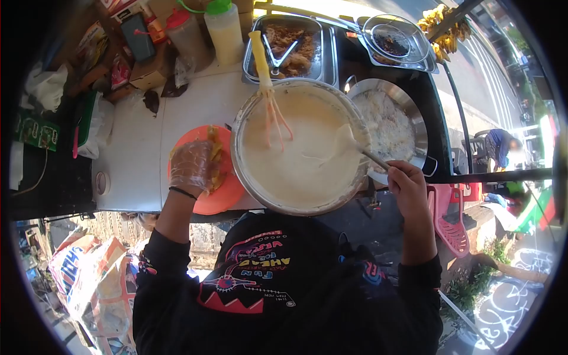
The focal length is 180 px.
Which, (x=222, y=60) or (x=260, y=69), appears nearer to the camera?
(x=260, y=69)

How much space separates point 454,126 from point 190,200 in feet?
11.150

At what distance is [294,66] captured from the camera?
461 millimetres

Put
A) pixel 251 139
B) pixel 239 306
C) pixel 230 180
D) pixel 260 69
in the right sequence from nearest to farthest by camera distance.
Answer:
pixel 239 306
pixel 260 69
pixel 251 139
pixel 230 180

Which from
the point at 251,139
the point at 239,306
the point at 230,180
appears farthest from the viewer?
the point at 230,180

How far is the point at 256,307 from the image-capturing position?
170 mm

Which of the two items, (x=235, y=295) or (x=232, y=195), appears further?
(x=232, y=195)

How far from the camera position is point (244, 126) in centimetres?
36.9

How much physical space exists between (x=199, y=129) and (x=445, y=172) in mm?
951

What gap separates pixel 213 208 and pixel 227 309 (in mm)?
274

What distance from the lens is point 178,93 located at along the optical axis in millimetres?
415

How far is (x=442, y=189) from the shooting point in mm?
1222

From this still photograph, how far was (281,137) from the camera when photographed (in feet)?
1.264

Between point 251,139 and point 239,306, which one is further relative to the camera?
point 251,139

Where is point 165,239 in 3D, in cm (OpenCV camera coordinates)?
(-24.2, 11.9, 27.4)

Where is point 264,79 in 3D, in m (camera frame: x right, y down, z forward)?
(-0.052, -0.197, 0.322)

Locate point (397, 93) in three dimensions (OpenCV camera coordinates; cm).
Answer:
(41.2, -32.5, 55.6)

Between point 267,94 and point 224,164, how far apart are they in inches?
8.28

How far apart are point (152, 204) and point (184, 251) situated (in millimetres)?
220

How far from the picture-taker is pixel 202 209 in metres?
0.401

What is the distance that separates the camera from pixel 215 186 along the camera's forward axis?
1.406ft

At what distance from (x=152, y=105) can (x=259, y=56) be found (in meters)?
0.397

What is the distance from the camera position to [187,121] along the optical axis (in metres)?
0.444
